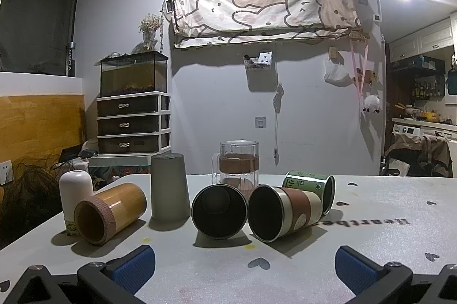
**Question:** Give me the width of the grey cup at <169, 193>, please.
**Answer:** 64 mm

**Question:** Need the closer of the wooden cup at <102, 215> and the green cup at <321, 185> to the camera.
**Answer:** the wooden cup

**Question:** How long is the grey cup at <169, 193> in reality?
**Answer:** 119 mm

**Question:** how far apart the green cup at <321, 185> and the wooden cup at <102, 215>
**Answer:** 356 mm

